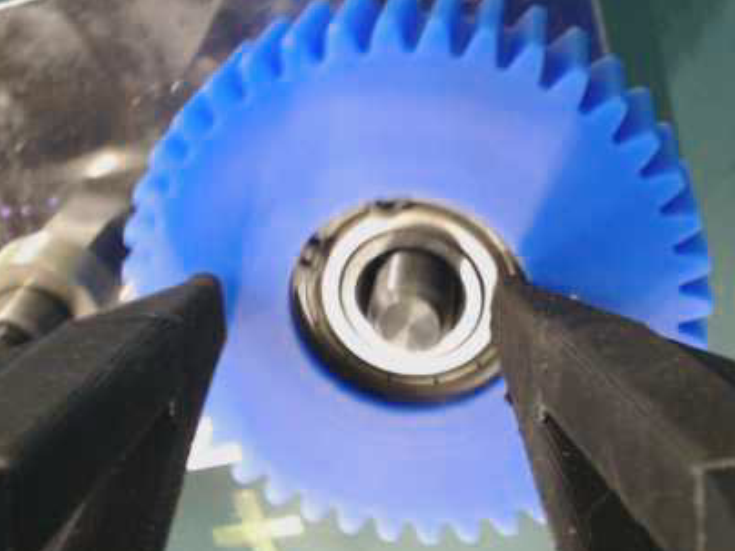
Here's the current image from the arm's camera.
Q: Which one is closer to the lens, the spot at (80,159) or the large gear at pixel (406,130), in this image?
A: the large gear at pixel (406,130)
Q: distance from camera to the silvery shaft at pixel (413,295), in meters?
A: ~0.165 m
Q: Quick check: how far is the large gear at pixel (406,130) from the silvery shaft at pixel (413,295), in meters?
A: ~0.024 m
